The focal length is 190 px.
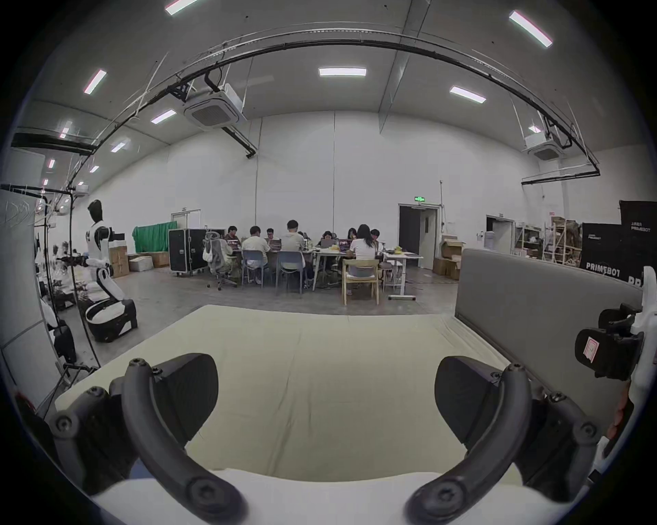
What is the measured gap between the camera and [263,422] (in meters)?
0.450

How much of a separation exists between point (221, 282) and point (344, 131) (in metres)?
5.804

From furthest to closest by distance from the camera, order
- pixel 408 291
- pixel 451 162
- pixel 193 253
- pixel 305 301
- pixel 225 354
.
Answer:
pixel 451 162 > pixel 193 253 > pixel 408 291 > pixel 305 301 > pixel 225 354

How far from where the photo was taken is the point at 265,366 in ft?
2.439

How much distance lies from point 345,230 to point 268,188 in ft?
9.399

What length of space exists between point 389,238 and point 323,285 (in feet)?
9.925

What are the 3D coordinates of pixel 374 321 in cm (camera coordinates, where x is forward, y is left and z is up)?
(123.2, -30.7, -38.8)

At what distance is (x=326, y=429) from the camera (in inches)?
17.53

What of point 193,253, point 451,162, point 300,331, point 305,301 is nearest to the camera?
point 300,331

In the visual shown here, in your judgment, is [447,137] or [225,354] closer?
[225,354]

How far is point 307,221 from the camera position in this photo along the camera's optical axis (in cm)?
596.3

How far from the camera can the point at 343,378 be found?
2.270 feet

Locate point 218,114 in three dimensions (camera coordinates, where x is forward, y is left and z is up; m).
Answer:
(2.421, 1.954, 2.653)

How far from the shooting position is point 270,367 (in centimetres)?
74.4

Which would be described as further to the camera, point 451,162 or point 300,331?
point 451,162

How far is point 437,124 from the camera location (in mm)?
5163

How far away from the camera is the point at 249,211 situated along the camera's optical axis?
600.1 centimetres

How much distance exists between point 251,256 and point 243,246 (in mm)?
248

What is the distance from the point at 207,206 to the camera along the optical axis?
6038 mm

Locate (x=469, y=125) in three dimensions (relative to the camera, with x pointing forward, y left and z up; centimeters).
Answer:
(473.6, -526.1, 512.9)

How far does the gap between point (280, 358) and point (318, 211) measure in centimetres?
548.1

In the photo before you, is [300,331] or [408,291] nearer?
[300,331]

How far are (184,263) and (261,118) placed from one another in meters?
5.553
